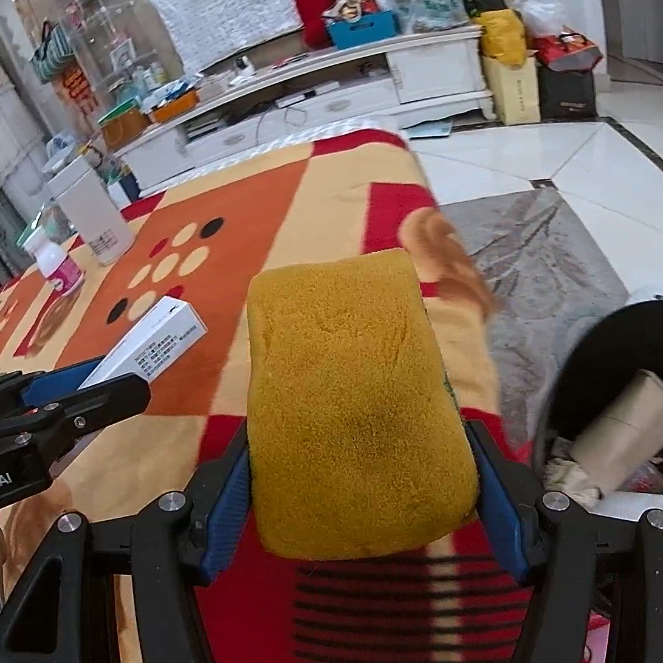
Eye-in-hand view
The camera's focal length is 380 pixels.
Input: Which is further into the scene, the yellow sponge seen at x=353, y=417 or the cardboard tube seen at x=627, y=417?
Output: It would be the cardboard tube.
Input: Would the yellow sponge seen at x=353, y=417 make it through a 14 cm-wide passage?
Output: yes
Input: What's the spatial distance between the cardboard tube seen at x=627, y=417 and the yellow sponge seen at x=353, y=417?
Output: Roughly 23.0 cm.
